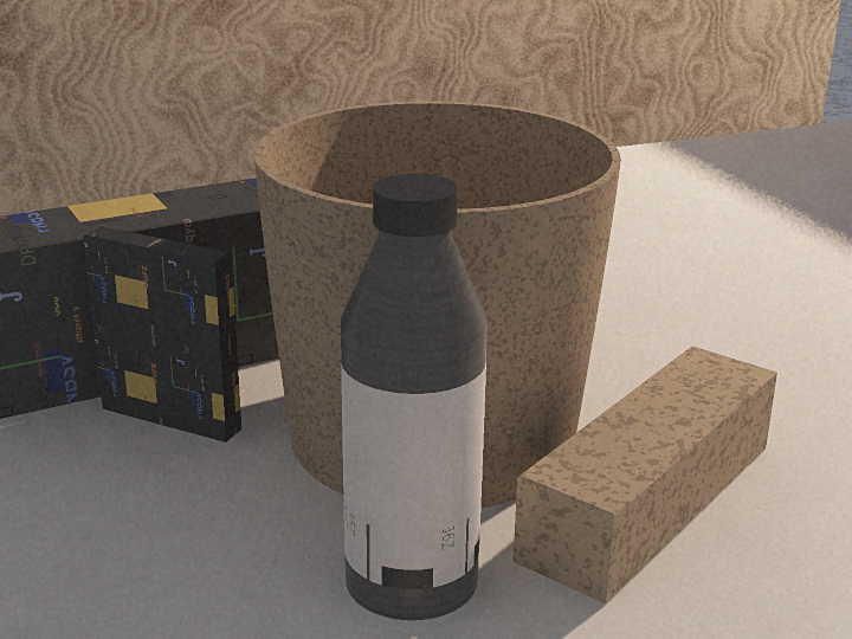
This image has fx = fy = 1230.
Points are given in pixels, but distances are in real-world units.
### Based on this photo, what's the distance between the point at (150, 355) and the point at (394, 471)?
8 inches

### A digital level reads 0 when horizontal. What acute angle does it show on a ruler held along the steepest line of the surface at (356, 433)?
90°

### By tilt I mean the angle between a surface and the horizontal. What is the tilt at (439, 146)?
86°

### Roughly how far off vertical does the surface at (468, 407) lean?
0°

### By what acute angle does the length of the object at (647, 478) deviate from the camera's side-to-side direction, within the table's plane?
52°

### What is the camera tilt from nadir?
65°

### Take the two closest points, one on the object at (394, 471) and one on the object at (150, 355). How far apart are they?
4 inches

